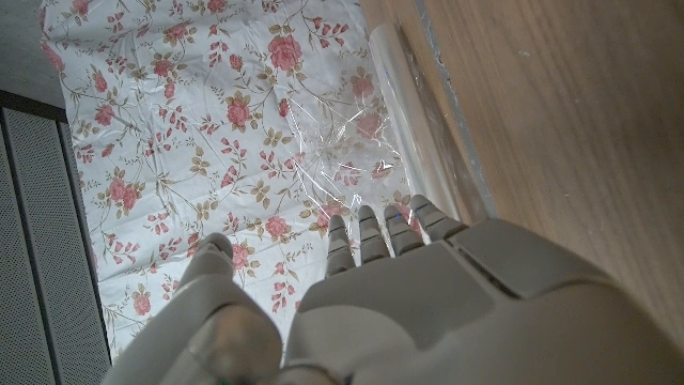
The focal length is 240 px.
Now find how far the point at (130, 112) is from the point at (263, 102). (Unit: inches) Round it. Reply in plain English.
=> The distance from the point at (263, 102) to the point at (130, 112) is 15 inches.
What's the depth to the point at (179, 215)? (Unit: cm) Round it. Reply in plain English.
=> The distance from the camera to the point at (179, 215) is 61 centimeters.
